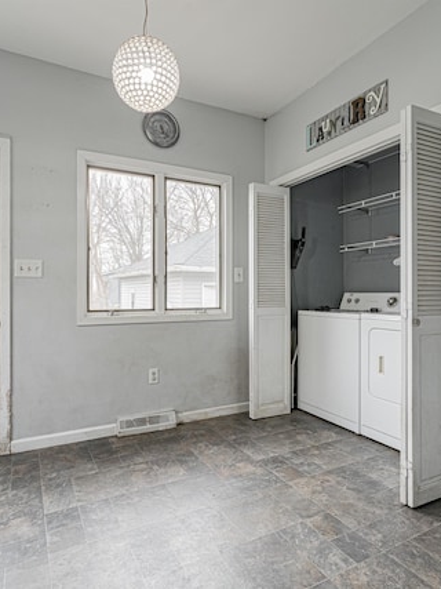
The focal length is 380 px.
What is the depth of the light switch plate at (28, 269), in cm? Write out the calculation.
Opposite edges: (14, 268), (43, 268)
True size ~ 21.4 cm
Size in the image = 43 - 14 = 29 px
Distance from the camera = focal length * true size / size in the image = 380 * 21.4 / 29 = 280.4 cm
